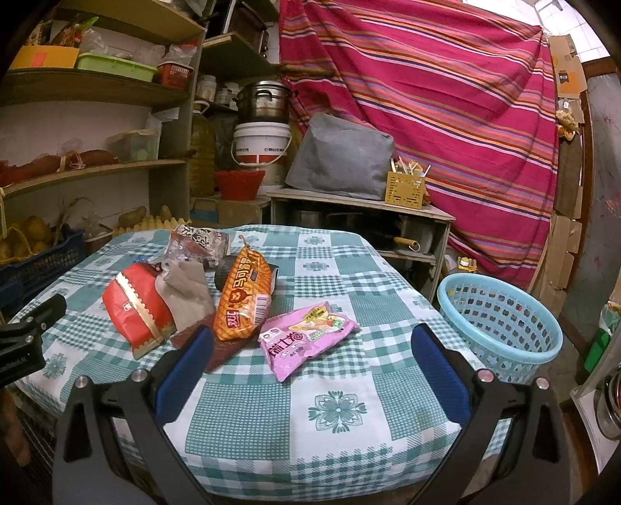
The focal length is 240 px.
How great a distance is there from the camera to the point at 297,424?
154 millimetres

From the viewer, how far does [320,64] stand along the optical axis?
105.0 centimetres

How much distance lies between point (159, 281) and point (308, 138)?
0.98m

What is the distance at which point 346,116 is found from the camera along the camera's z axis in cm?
109.6

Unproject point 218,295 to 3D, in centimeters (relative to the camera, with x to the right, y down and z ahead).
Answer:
(-13.6, 5.9, 32.8)

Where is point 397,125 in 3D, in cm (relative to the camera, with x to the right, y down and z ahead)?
(44.5, -67.0, 105.2)

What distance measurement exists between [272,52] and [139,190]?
111.2 cm

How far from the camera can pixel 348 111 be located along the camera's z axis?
3.608 feet

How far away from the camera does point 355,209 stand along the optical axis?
107.9 cm

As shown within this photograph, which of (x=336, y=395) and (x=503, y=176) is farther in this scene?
(x=503, y=176)

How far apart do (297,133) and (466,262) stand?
114.3 cm

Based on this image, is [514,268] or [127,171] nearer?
[127,171]

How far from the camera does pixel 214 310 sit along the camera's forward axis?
0.28 meters

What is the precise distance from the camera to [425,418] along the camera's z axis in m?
0.15

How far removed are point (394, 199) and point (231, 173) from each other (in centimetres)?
66.8

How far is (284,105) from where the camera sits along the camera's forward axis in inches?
40.72

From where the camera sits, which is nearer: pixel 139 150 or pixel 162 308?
pixel 162 308

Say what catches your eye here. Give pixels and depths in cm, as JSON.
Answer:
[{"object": "light blue basket", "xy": [501, 323], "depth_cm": 36.1}, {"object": "striped curtain", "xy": [427, 96], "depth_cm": 97.6}, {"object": "bucket", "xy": [261, 143], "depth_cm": 105.1}, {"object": "low cabinet", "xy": [361, 225], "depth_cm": 115.0}, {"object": "red packet", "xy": [134, 306], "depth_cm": 20.8}, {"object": "grey pouch", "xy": [186, 289], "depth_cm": 25.4}]
